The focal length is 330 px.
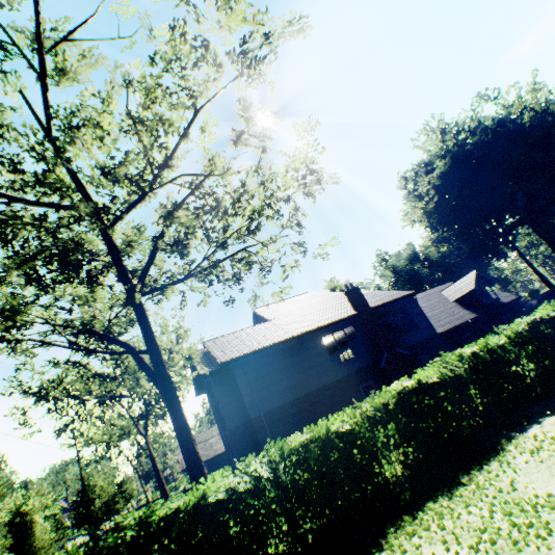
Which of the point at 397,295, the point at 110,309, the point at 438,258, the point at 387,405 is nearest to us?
the point at 387,405

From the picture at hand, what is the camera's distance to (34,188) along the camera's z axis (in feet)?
23.7

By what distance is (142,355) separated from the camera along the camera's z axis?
1129cm

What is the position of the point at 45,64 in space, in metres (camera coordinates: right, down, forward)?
(-4.52, -4.12, 6.39)

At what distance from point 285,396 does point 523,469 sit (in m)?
13.5

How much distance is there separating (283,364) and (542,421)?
13165mm

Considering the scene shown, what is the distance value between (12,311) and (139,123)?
6951 mm

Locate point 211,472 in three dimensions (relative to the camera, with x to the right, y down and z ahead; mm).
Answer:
(-8249, 24259, 41192)

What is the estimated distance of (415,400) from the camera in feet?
35.7

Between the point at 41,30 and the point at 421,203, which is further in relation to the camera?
the point at 421,203

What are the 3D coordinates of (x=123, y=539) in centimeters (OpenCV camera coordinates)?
(-336, 571, 717)

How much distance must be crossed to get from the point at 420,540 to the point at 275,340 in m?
14.9

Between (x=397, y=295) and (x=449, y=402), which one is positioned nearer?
(x=449, y=402)

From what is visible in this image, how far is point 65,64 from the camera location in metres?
7.17

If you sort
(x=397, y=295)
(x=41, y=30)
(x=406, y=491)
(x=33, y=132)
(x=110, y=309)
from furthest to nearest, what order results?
(x=397, y=295), (x=110, y=309), (x=406, y=491), (x=33, y=132), (x=41, y=30)

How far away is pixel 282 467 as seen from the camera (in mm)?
9280

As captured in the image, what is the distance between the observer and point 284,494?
8.62 meters

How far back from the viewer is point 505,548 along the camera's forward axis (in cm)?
504

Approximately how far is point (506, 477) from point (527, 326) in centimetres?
869

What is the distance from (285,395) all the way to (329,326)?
18.6 feet

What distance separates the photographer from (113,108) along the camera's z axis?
7915 millimetres

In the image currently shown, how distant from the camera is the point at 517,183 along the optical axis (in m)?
47.6

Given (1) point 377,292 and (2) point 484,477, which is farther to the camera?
(1) point 377,292
